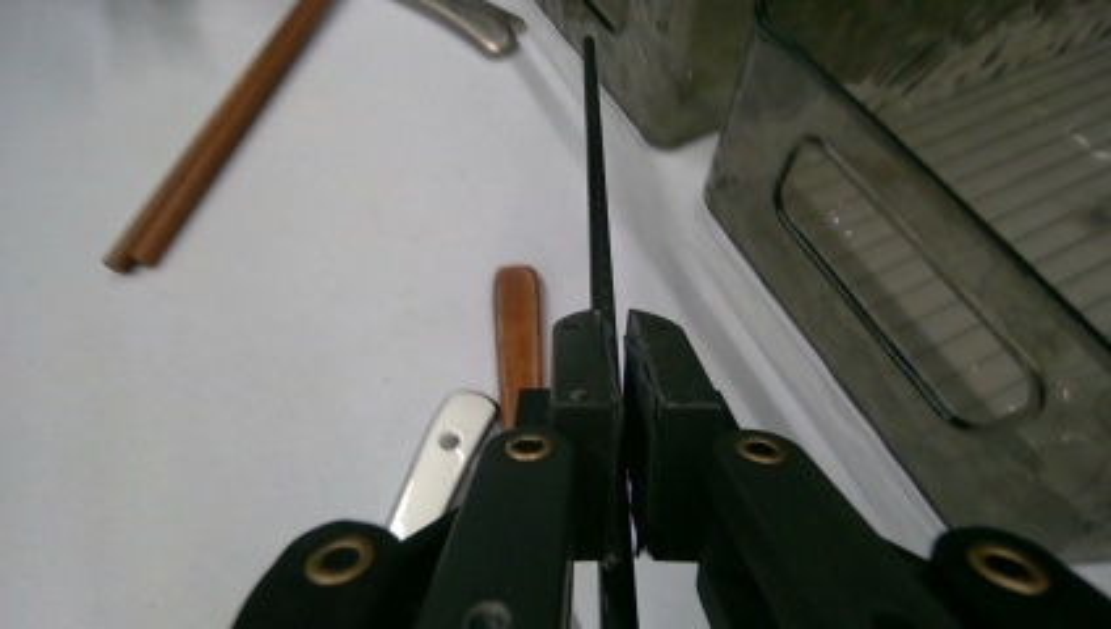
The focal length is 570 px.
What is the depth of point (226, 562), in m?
0.16
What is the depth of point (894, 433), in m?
0.16
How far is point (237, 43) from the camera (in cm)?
28.1
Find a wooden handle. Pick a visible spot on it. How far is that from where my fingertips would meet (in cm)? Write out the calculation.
Where the fingertips would meet: pixel (600, 347), depth ≈ 11.2 cm
Wooden handle: pixel (520, 281), depth ≈ 19.6 cm
Ahead = object depth − fingertip depth = 19.6 − 11.2 = 8.4 cm
Right of the fingertips ≈ -2.1 cm
Down from the fingertips ≈ -1.8 cm
Total distance = √(ahead² + right² + down²) = √(8.4² + (-2.1)² + (-1.8)²) = 8.8 cm
